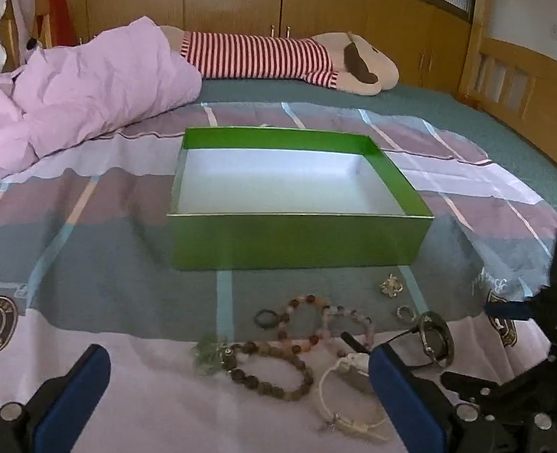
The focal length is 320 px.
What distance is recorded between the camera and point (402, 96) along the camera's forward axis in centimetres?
108.1

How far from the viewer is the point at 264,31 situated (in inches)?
43.02

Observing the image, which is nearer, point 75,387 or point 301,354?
point 75,387

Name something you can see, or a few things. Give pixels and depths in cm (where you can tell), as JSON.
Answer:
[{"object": "striped plush toy", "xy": [289, 57], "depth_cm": 96.2}, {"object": "pink bead bracelet", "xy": [320, 321]}, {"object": "white bracelet", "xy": [351, 408]}, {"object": "pink crumpled blanket", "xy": [74, 90], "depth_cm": 48.0}, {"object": "dark bead bracelet", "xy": [274, 372]}, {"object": "green box", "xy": [299, 203], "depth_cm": 41.5}]

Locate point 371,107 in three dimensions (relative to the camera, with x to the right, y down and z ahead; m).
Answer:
(0.284, -0.359, 0.874)

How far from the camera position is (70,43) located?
81.9 centimetres

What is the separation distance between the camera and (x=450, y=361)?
0.247 m

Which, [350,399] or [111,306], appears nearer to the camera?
[350,399]

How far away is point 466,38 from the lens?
124.4 cm

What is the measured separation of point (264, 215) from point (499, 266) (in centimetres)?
32.6

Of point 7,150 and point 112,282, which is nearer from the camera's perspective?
point 112,282

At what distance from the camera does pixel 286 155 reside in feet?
1.498

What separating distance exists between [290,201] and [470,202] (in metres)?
0.353

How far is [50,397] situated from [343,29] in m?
1.456

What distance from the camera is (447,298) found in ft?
1.039

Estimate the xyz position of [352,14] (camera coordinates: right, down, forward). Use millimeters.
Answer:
(347, -914, 1107)

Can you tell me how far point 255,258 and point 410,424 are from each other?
0.799 feet

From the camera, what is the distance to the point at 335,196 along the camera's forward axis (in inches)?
17.29
